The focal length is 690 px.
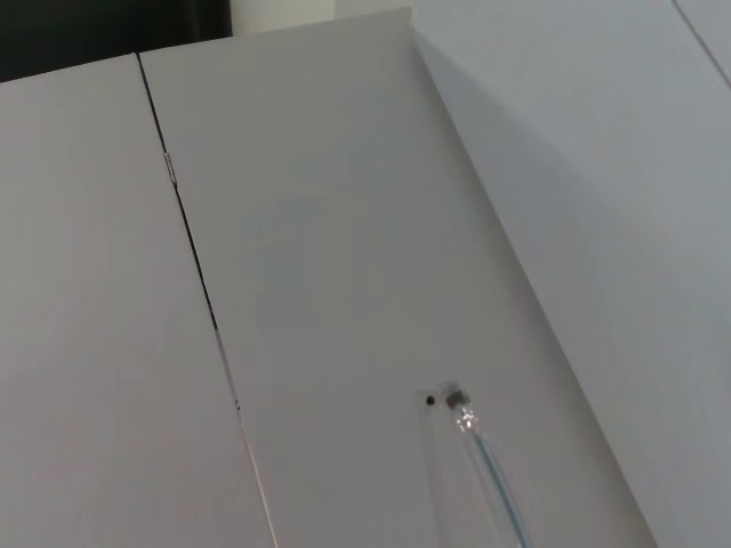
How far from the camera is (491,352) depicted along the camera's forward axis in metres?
0.726

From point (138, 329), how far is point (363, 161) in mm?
305

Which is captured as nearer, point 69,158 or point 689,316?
point 689,316

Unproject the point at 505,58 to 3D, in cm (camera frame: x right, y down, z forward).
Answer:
(13.3, -21.9, 70.1)

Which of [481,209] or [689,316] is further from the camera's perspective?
[481,209]

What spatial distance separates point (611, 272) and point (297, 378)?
0.316 m

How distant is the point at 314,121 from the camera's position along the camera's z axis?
31.55 inches

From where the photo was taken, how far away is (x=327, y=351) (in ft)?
2.312

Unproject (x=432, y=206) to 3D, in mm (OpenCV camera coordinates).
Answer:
(67, -79, 780)

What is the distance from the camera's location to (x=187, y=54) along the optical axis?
0.816 meters

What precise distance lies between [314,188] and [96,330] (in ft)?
0.886

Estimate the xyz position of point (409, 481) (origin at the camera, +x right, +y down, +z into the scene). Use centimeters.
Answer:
(3.5, 19.7, 66.6)

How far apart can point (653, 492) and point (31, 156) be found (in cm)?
71.3

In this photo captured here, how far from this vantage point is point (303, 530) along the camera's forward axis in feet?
2.101

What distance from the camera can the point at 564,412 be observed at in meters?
0.711

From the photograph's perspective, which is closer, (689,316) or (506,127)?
(689,316)

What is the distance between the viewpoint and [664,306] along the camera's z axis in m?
0.577

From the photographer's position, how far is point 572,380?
72.6 cm

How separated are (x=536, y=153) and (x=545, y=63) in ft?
0.282

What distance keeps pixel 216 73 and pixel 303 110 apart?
0.361 feet

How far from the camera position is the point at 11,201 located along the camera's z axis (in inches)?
28.49
